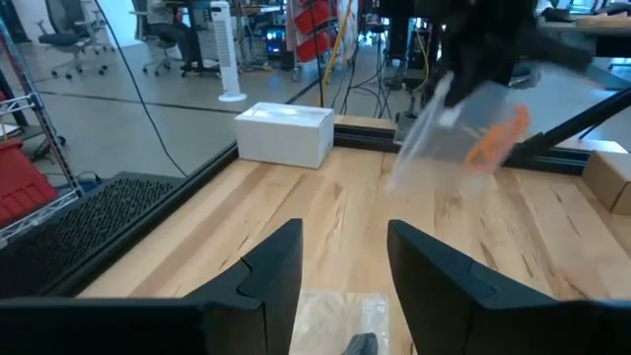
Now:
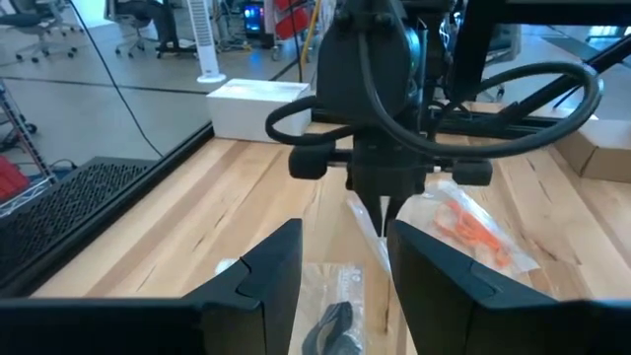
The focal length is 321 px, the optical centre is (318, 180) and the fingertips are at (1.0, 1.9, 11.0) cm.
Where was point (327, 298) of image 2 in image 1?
[352, 328]
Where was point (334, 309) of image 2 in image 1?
[359, 340]
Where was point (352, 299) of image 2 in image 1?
[377, 330]
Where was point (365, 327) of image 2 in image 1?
out of view
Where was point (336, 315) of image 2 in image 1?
[361, 346]
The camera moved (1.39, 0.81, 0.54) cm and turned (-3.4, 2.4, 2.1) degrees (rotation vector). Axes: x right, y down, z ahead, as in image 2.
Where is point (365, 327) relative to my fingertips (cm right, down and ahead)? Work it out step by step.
Match in image 1: out of view, so can't triangulate
Depth ≈ 28.0 cm
Right of the camera ≈ 4.2 cm
Down from the camera ≈ 13.0 cm
From the fingertips = (right, down, depth) - fingertips = (4.2, 13.0, 28.0) - (1.0, 1.9, 11.0) = (3.2, 11.1, 17.0) cm
Between the fingers? no
